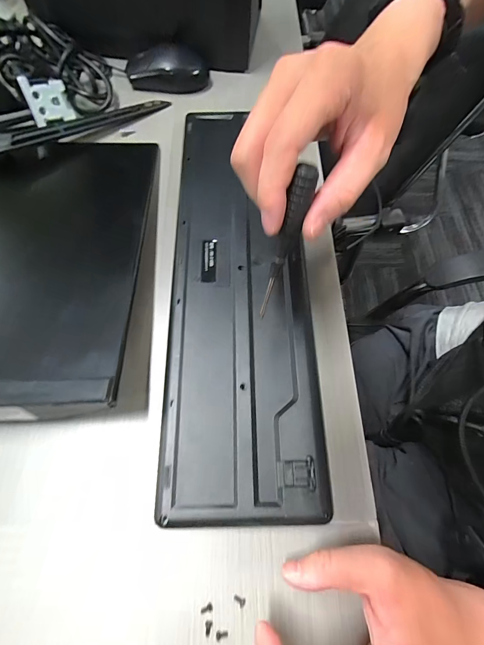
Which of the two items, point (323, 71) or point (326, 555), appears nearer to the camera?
point (323, 71)

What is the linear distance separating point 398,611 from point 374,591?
14mm

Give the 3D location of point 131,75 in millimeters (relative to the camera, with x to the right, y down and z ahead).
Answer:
(-145, -325, 438)

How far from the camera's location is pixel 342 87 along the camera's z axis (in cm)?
16.2

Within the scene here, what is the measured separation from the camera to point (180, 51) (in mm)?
410

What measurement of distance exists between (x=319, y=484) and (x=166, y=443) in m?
0.117

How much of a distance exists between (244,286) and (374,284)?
3.399 ft

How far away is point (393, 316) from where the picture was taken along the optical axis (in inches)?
24.61

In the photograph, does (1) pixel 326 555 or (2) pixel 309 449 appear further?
(2) pixel 309 449

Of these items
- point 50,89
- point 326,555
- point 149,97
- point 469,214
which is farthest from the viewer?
point 469,214

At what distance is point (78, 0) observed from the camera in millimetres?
420

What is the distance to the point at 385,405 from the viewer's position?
1.470 feet

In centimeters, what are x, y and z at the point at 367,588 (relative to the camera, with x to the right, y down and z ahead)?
(7.5, 15.9, 19.9)

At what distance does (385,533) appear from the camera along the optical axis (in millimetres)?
315

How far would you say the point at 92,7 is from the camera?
1.378 feet

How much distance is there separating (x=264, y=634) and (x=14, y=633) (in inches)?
7.55

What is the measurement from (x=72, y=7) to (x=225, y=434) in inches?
22.12

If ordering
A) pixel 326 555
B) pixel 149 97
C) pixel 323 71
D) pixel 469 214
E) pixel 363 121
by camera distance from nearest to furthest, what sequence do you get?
pixel 323 71 → pixel 363 121 → pixel 326 555 → pixel 149 97 → pixel 469 214

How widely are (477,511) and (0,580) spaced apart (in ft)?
1.397

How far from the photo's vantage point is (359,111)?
17.8 cm

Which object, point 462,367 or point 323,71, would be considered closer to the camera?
point 323,71

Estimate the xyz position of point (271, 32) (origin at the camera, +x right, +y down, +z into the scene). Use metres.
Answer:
(0.052, -0.514, 0.592)

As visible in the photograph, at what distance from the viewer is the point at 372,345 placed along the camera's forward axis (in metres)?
0.523
